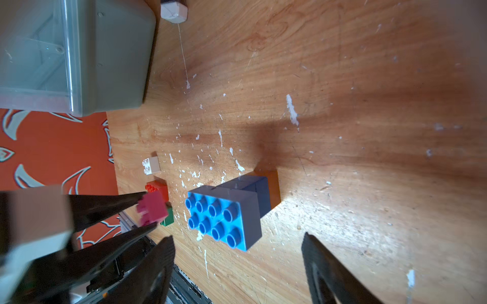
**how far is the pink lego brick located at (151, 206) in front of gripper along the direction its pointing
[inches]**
Roughly 3.2 in ahead of the tips.

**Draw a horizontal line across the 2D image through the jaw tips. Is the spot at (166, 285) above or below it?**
The spot at (166, 285) appears below the jaw tips in the 2D image.

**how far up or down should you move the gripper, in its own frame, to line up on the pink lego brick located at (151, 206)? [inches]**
It's 2.1 in down in the gripper's frame.

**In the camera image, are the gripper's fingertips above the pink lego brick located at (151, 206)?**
No.

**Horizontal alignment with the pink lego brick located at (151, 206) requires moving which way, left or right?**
Left, as far as I can tell.

